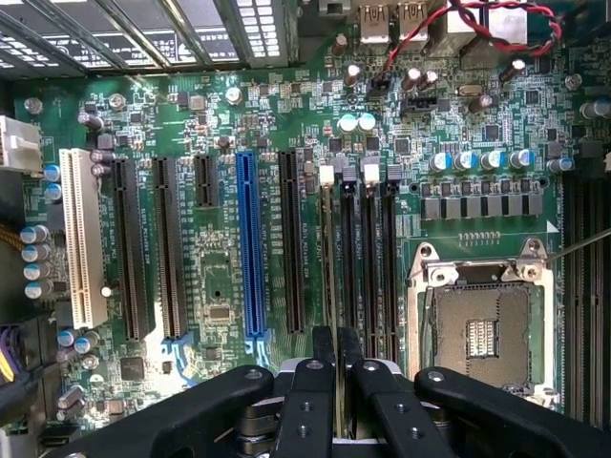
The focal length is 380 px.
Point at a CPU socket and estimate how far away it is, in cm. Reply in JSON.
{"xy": [483, 333], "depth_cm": 19.5}
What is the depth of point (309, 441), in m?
0.07
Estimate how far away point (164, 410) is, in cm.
8.5
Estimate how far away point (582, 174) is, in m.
0.19
